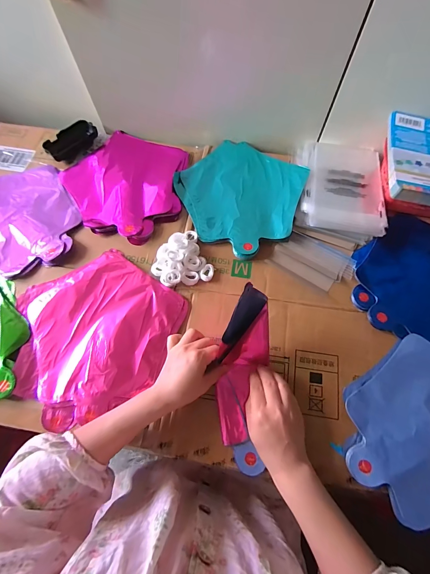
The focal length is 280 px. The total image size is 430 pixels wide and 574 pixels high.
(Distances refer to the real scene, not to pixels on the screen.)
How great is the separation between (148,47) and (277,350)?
0.576 m

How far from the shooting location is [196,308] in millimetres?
465

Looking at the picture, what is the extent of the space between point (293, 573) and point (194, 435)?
0.588 feet

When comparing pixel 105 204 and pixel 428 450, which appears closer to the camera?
pixel 428 450

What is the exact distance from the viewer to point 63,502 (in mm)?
317

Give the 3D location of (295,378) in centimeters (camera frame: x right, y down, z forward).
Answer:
(12.1, 13.8, 42.6)

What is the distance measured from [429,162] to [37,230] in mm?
687

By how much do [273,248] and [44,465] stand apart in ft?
1.423

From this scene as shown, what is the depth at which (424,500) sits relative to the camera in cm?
36.6

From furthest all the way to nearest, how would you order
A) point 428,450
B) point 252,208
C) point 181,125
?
point 181,125, point 252,208, point 428,450

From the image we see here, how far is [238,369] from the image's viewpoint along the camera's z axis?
1.391 ft

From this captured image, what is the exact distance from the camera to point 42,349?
438mm

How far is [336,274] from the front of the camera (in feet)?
1.573

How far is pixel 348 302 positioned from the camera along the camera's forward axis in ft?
1.513

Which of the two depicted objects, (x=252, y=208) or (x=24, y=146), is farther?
(x=24, y=146)

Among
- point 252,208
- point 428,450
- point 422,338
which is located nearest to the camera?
point 428,450

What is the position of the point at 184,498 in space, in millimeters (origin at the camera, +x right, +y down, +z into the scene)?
(-45, 305, 408)

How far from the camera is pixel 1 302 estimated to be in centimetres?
46.5

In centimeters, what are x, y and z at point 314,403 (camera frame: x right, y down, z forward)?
(14.5, 17.1, 41.3)

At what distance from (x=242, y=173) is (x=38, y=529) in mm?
598

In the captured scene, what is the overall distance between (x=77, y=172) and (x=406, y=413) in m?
0.721

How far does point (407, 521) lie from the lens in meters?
0.353
